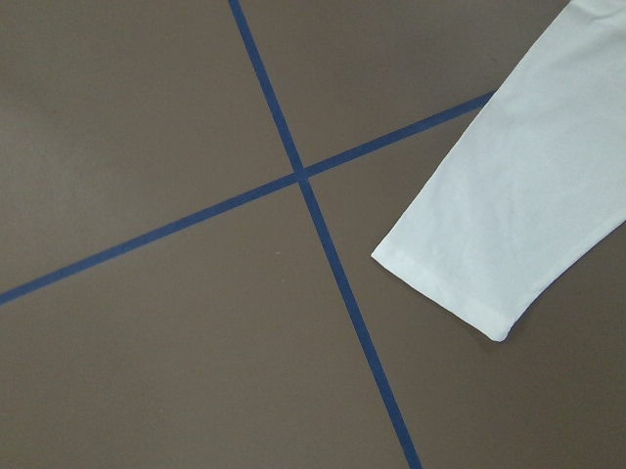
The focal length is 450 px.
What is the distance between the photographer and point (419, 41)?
433mm

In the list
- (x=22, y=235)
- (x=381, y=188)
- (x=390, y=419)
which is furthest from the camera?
(x=22, y=235)

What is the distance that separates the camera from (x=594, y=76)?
0.41 m

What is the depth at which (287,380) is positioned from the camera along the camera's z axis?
40.1 cm

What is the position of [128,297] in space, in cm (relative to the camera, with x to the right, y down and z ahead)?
(-17.3, 5.7, 42.7)

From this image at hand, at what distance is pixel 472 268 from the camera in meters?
0.40

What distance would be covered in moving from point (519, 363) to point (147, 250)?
348 millimetres

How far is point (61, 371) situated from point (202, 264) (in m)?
0.17

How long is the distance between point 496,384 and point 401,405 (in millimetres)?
81

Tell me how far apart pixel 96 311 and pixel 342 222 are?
0.25m

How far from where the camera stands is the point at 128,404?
413 mm

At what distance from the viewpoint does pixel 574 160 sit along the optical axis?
401mm

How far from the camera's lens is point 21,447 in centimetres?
41.8

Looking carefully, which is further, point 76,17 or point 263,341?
point 76,17

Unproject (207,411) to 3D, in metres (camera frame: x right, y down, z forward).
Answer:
(-0.094, 0.155, 0.404)

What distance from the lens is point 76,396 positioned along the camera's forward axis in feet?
1.37

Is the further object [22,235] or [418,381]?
[22,235]

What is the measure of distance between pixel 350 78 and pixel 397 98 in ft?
0.16

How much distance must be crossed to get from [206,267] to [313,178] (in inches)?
5.09

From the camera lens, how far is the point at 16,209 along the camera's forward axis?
0.45 meters

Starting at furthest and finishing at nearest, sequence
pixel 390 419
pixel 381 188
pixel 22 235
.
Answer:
1. pixel 22 235
2. pixel 381 188
3. pixel 390 419

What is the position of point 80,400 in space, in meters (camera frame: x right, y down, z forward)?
(-0.214, 0.150, 0.418)

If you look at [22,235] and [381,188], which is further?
[22,235]
